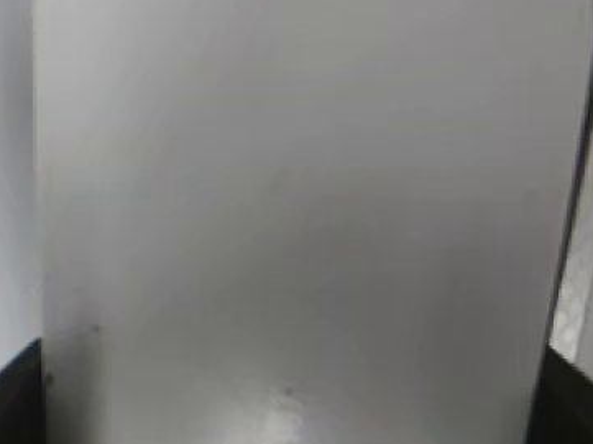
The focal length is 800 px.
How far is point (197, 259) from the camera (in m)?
0.09
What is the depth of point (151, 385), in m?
0.10
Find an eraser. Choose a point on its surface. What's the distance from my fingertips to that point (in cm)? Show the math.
Where the fingertips would meet: pixel (278, 384), depth ≈ 12.1 cm
Eraser: pixel (301, 227), depth ≈ 9.1 cm
Ahead = object depth - fingertip depth = 9.1 - 12.1 = -3.0 cm
Right of the fingertips ≈ 0.3 cm
Down from the fingertips ≈ -2.4 cm
Total distance = √(ahead² + right² + down²) = √((-3.0)² + 0.3² + (-2.4)²) = 3.9 cm
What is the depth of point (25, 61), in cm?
12.4
